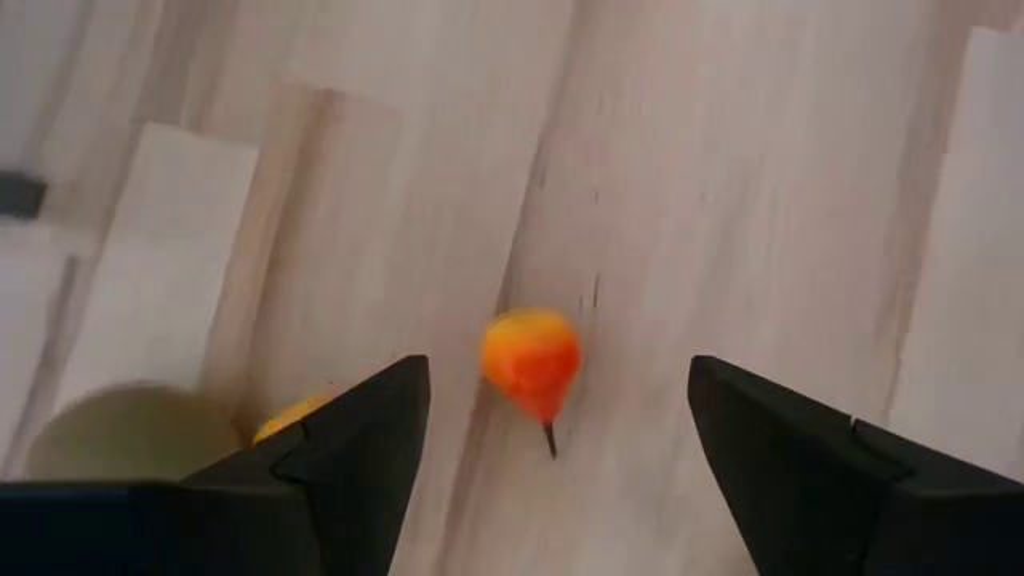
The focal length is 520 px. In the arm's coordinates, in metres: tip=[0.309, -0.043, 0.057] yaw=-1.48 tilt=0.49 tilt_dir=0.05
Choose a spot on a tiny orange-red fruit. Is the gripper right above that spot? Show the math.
Tiny orange-red fruit: pixel (530, 359)
Where the gripper would land: (550, 378)
Error right in the picture ≈ -0.007 m
Error up in the picture ≈ 0.006 m
Picture right, in the arm's axes = (cos(yaw), sin(yaw)) = (cos(-1.48), sin(-1.48)) = (0.091, -0.996)
Picture up, in the arm's axes = (-sin(yaw), cos(yaw)) = (0.996, 0.091)
Move = error right × picture right + error up × picture up = -0.007 × (0.091, -0.996) + 0.006 × (0.996, 0.091) = (0.005, 0.008) m
Target = tip + move = (0.309, -0.043) + (0.005, 0.008) = (0.314, -0.035) m
Length of the move = √(0.005² + 0.008²) = 0.009 m
Lined up (within 0.02 m)? 0.009 < 0.02, so yes
